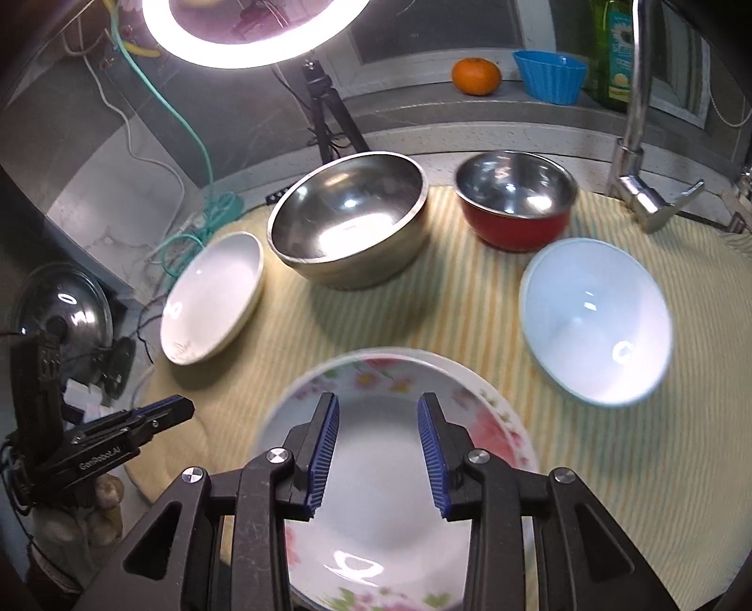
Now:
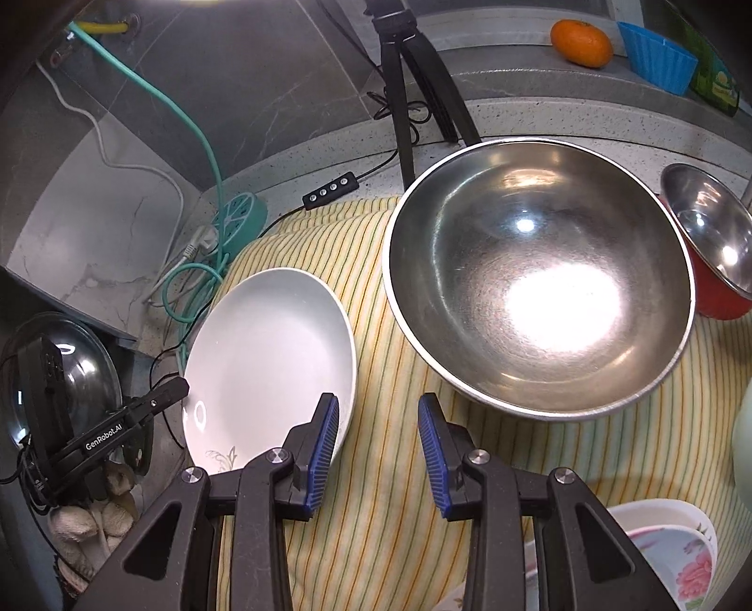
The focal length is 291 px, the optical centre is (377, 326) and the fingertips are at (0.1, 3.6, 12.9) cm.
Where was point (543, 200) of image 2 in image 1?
[360, 188]
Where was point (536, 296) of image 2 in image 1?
[345, 237]
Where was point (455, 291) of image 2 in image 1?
[310, 240]
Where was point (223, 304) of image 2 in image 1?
[198, 259]
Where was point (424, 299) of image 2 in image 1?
[289, 241]
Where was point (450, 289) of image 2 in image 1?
[304, 238]
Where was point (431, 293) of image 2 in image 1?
[297, 242]
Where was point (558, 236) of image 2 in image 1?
[367, 207]
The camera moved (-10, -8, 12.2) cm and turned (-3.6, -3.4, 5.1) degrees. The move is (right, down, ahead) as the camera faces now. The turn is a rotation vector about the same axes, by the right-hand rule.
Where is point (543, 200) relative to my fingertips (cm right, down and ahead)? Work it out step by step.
Match in image 1: (360, 188)
Lens distortion: too large to triangulate
Depth by eye ~ 13.1 cm
Right of the camera ~ 9.2 cm
Down from the camera ~ -7.0 cm
From the fingertips = (right, down, depth) - fingertips = (9.2, -7.0, 13.1) - (0.1, 3.6, 12.9) = (9.1, -10.6, 0.2) cm
Between the fingers? no
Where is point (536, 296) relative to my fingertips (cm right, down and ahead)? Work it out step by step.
Match in image 1: (345, 237)
Lens distortion: too large to triangulate
Depth by eye ~ 13.1 cm
Right of the camera ~ 8.0 cm
Down from the camera ~ -1.5 cm
From the fingertips = (right, down, depth) - fingertips = (8.0, -1.5, 13.1) - (0.1, 3.6, 12.9) = (7.9, -5.1, 0.2) cm
Between the fingers? no
